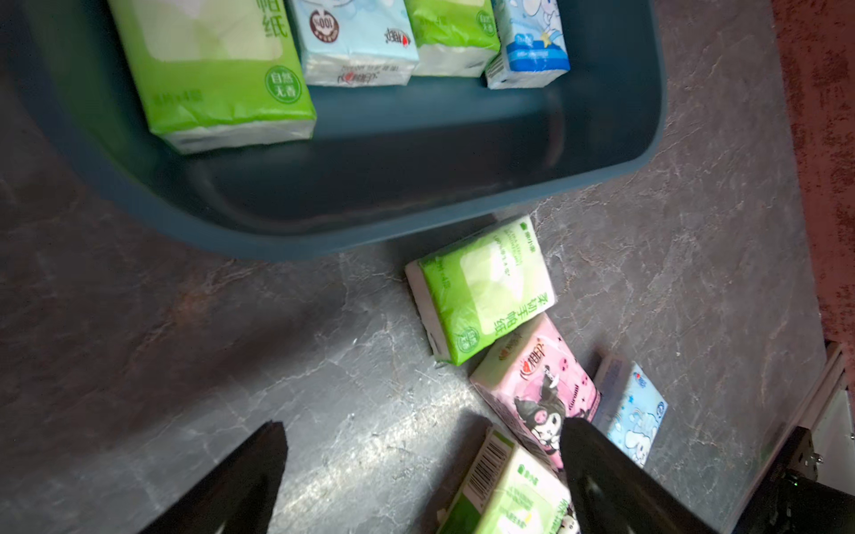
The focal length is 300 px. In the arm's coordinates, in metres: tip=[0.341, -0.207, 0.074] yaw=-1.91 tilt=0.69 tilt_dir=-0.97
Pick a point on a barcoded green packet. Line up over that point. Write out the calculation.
Barcoded green packet: at (502, 486)
Going straight down, the gripper lands at: (369, 379)
Gap right in the image ≈ 0.061 m
Gap up in the image ≈ -0.050 m
Image right, in the arm's axes = (cos(yaw), sin(yaw)) = (cos(-1.91), sin(-1.91)) = (-0.333, -0.943)
Image up, in the arm's axes = (-sin(yaw), cos(yaw)) = (0.943, -0.333)
Move = gap right * image right + gap up * image up = 0.061 * (-0.333, -0.943) + (-0.050) * (0.943, -0.333) = (-0.067, -0.041) m
Goal = tip + move = (0.341, -0.207) + (-0.067, -0.041) = (0.274, -0.248) m
Distance to move = sqrt((-0.067)^2 + (-0.041)^2) = 0.079 m
Lined up already (within 0.02 m)? 0.079 >= 0.02, so no
